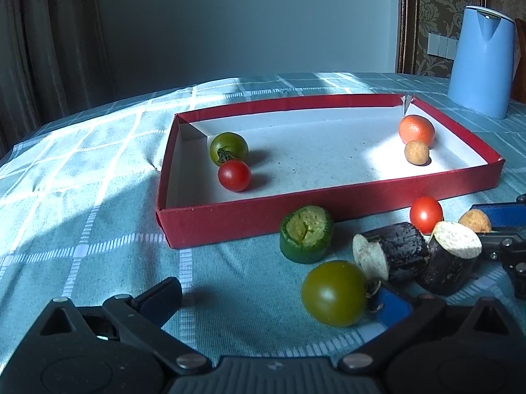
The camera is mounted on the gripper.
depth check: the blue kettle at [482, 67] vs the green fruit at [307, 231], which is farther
the blue kettle
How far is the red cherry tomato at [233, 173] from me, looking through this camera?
approximately 21.7 cm
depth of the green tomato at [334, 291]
approximately 12.4 cm
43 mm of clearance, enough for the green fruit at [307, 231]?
yes
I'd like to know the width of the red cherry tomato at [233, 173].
approximately 2.6 cm
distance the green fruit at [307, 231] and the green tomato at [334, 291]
approximately 4.6 cm
